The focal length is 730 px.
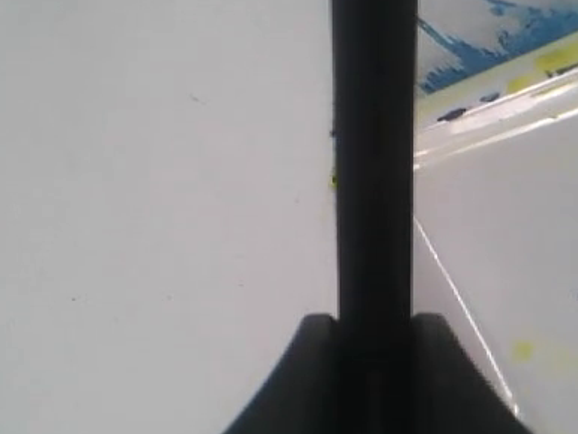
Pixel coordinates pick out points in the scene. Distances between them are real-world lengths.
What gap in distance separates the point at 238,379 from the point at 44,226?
0.331 ft

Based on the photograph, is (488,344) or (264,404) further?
(488,344)

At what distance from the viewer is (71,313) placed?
0.347 meters

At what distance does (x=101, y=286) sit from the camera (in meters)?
0.317

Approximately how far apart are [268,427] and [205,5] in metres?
0.140

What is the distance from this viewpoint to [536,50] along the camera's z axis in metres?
0.143

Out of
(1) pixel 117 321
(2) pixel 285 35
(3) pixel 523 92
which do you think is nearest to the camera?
(3) pixel 523 92

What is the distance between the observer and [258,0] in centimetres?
18.7

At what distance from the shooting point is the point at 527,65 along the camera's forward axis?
0.469ft

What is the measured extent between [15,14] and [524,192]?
173 mm

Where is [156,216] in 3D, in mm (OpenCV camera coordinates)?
(-46, -1, 266)

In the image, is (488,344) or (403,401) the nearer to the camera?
(403,401)

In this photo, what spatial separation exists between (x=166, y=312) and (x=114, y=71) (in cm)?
10.6

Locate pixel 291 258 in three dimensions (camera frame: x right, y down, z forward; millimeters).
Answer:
(1, 13, 238)

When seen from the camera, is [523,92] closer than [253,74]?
Yes

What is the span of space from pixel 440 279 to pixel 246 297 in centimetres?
8.5

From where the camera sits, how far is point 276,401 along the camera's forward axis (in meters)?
0.091

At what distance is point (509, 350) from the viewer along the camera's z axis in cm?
20.4

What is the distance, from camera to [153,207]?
0.264 m

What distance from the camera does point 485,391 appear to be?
9.0 centimetres

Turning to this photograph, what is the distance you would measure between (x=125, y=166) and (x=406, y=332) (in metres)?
0.178

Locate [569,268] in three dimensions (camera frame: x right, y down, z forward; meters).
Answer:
(0.069, 0.013, 0.177)

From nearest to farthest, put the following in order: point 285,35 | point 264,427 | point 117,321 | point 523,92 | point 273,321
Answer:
1. point 264,427
2. point 523,92
3. point 285,35
4. point 273,321
5. point 117,321
